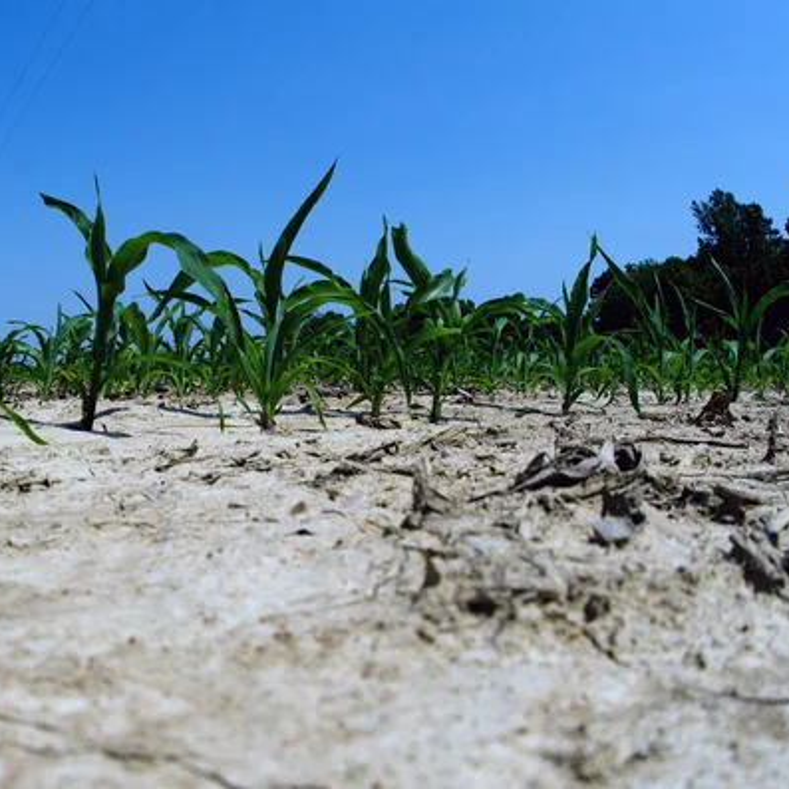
the dried plant debris at pixel [577, 466] camera distance (centimetres) = 78.8
